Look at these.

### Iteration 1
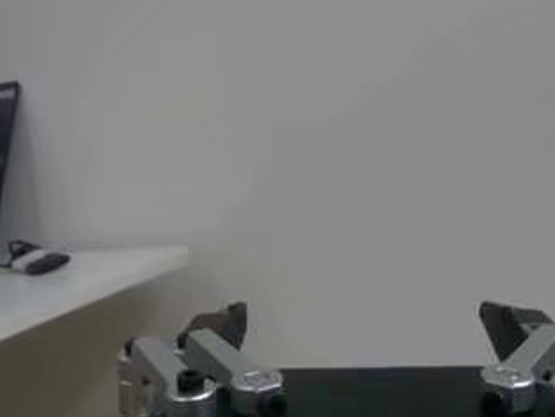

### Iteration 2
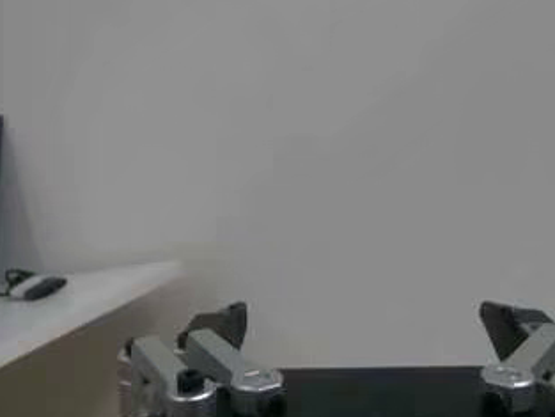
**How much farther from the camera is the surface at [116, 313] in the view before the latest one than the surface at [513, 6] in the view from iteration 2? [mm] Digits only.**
185

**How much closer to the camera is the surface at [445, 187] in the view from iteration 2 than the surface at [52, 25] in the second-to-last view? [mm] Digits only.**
118

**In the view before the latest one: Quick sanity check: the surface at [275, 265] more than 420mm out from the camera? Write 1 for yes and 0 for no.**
1

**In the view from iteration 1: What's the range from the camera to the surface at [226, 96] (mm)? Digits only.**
706

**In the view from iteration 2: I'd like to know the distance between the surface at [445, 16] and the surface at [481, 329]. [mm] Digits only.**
361

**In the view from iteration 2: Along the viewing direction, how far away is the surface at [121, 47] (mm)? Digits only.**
755

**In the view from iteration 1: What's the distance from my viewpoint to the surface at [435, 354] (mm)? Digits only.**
661

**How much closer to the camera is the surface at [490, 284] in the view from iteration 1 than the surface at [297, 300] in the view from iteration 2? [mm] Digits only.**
95

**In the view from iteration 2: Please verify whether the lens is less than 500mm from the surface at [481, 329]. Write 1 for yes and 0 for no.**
0

